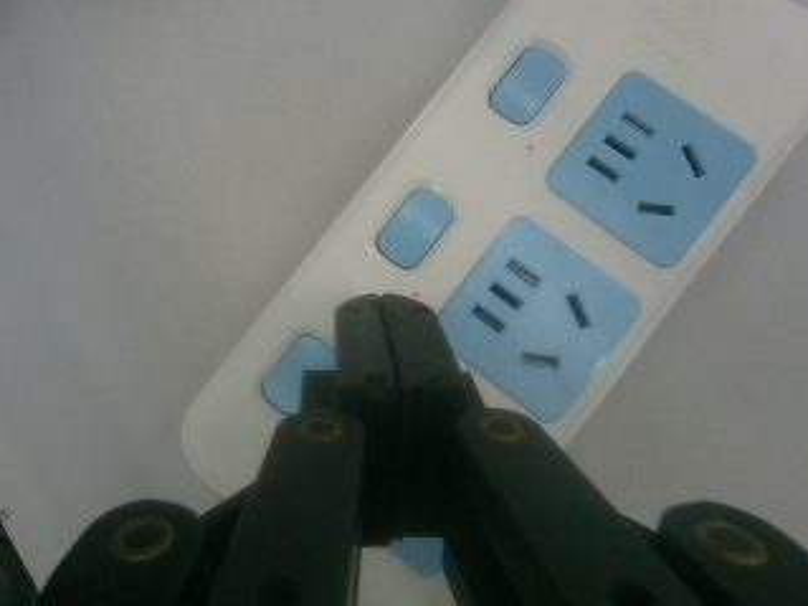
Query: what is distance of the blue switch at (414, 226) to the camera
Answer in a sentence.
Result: Relative to the camera, the blue switch at (414, 226) sits at a depth of 12.4 cm.
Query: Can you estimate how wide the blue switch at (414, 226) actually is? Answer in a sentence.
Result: The span of the blue switch at (414, 226) from edge to edge is 1.1 cm.
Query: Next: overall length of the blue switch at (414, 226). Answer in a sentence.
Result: The longest measurement of the blue switch at (414, 226) is around 1.8 cm.
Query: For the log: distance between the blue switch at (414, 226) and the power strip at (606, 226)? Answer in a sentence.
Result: In the real scene, the blue switch at (414, 226) and the power strip at (606, 226) are separated by 4.2 cm, point to point.
